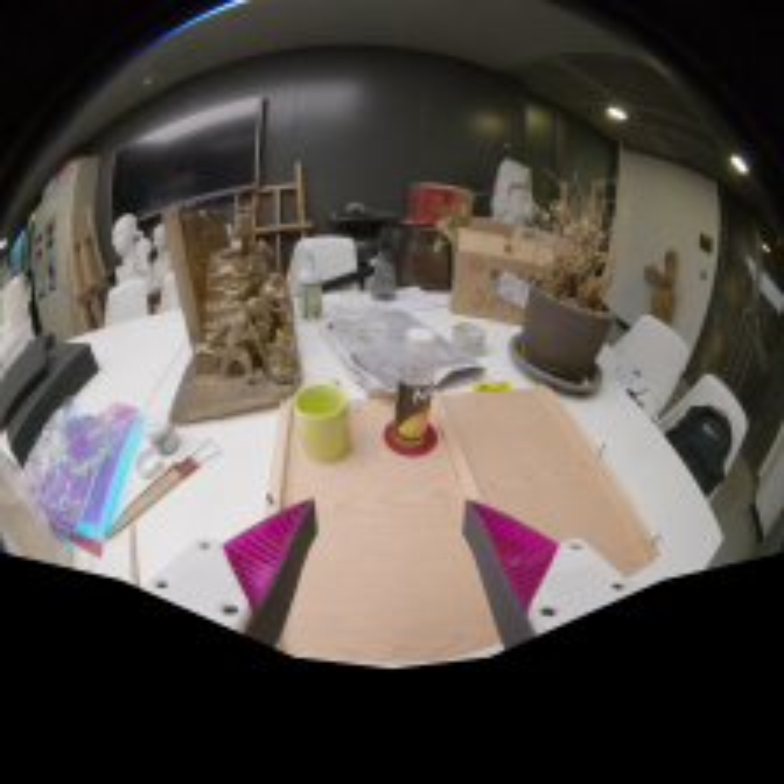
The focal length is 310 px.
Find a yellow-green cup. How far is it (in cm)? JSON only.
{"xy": [323, 425], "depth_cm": 40.5}
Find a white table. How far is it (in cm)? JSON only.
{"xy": [211, 439], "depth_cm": 46.8}
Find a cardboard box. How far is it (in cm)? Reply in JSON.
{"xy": [512, 267], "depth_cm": 81.8}
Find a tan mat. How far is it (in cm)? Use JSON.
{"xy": [414, 526], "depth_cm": 37.4}
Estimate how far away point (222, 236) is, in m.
0.699
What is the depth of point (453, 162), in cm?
197.8
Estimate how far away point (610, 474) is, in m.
0.421
